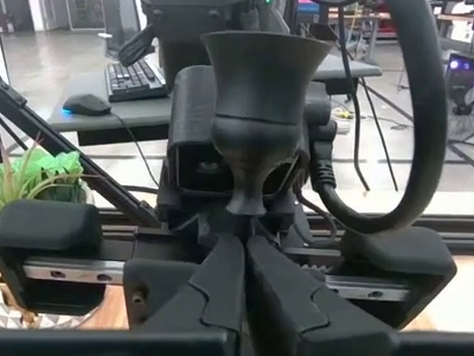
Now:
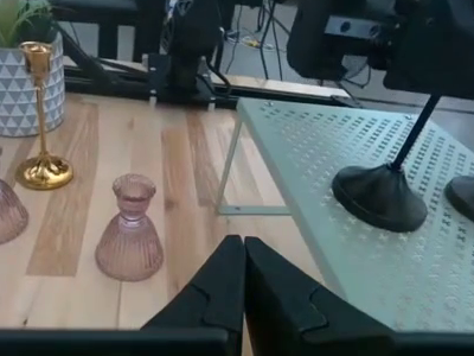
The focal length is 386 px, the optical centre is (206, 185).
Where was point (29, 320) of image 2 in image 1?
out of view
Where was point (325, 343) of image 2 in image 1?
on the gripper
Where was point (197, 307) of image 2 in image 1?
on the gripper
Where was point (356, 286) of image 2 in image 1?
out of view
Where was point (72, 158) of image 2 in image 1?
out of view
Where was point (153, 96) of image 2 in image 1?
hidden
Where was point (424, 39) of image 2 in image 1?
moved
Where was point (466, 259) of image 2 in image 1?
out of view
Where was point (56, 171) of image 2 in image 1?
out of view
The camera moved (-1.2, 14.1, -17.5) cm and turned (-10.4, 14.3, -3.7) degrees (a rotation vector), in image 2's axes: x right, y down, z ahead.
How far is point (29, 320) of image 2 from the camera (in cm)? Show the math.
Same point in image 1: out of view, so can't triangulate
Estimated depth ≈ 32.1 cm
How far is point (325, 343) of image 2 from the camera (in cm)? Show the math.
Same point in image 1: it moves with the camera, so can't triangulate
Estimated depth ≈ 4.9 cm
